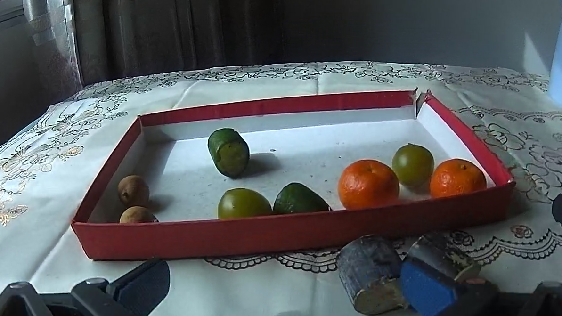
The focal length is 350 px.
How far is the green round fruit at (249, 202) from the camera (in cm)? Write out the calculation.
Actual size ≈ 3.2 cm
Edge pixels: (218, 204), (268, 201)
Size in pixels = √((268 − 218)² + (204 − 201)²) = 50 px
Distance = focal length × actual size ÷ size in pixels = 350 × 3.2 ÷ 50 = 22.4 cm
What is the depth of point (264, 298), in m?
0.192
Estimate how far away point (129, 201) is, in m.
0.251
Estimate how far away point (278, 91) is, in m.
0.492
